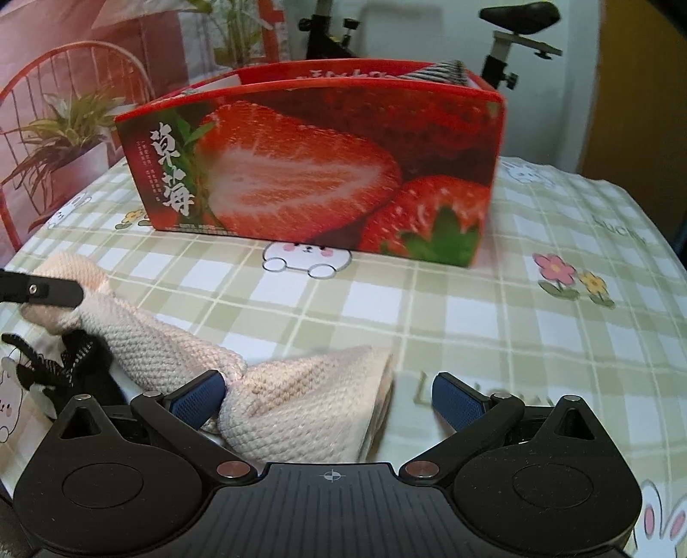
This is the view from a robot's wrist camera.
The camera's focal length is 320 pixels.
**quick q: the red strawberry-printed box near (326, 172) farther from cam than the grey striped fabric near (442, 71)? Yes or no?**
yes

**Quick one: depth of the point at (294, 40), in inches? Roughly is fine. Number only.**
34

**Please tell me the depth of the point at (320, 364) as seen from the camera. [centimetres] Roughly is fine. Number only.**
15

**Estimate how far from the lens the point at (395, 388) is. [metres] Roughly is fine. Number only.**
0.16

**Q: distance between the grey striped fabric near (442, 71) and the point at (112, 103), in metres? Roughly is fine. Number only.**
0.67

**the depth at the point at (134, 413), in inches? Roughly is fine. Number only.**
3

